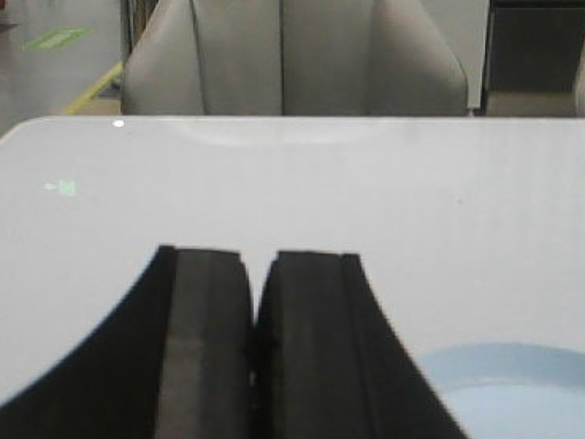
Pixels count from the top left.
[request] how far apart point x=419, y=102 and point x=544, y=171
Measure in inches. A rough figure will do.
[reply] Looks like 15 in.
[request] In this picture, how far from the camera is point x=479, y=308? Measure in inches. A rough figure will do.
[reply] 21 in, roughly.
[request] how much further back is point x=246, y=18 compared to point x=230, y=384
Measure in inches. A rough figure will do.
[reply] It's 42 in deeper.
